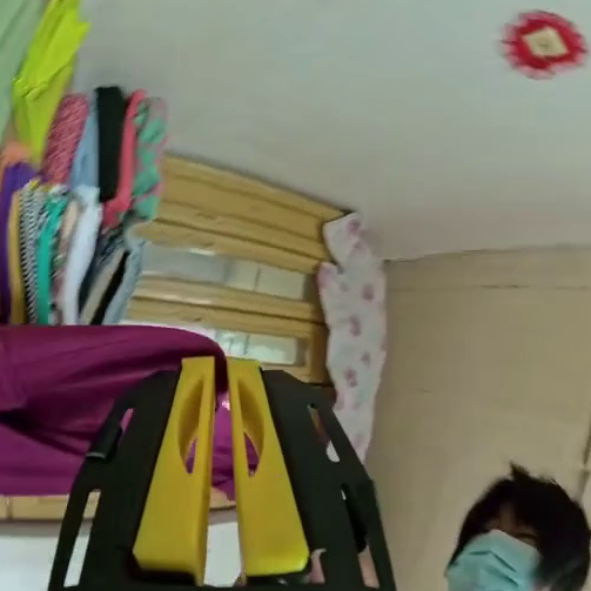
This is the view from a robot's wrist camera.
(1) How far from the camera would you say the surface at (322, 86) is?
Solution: 1027 millimetres
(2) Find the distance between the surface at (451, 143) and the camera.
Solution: 1222 millimetres
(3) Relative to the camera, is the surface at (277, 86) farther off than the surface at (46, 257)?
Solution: yes
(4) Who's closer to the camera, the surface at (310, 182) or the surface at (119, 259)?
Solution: the surface at (119, 259)
